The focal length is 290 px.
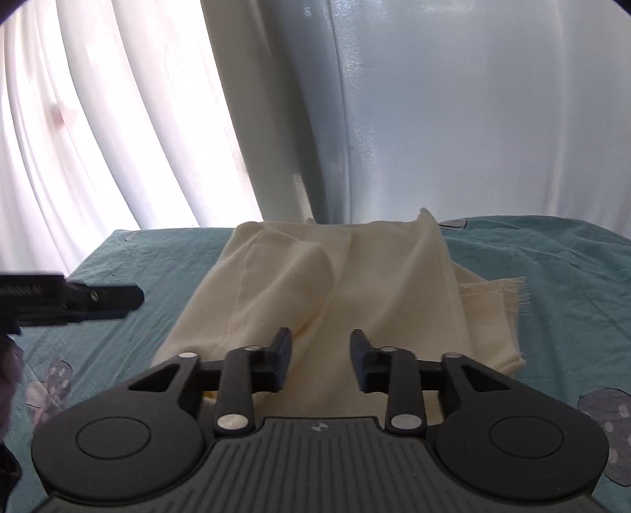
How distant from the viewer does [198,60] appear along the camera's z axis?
1.147 feet

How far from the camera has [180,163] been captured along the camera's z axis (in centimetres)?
49.5

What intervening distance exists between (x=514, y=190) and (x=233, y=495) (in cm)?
47.5

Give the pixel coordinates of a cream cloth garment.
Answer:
(339, 292)

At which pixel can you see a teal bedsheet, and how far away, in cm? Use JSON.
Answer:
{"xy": [552, 276], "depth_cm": 23.6}

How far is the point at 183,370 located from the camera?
0.075 meters

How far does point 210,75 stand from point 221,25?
9.9cm

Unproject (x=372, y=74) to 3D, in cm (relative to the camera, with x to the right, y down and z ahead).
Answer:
(7.0, -24.9, 32.2)

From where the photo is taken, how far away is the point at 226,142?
0.449 m

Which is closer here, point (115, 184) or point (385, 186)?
point (385, 186)

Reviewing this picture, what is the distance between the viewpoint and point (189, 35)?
317 mm

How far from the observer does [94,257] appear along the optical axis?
0.562 m

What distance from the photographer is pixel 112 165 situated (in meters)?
0.525

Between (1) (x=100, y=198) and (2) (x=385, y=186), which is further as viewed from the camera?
(1) (x=100, y=198)

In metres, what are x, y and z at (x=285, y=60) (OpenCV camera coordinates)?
(-0.046, -0.278, 0.327)

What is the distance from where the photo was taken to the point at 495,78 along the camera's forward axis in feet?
0.891

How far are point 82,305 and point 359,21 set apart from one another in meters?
0.405

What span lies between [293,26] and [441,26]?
19.2cm

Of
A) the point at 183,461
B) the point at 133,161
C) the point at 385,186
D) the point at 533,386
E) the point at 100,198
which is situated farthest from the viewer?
the point at 100,198
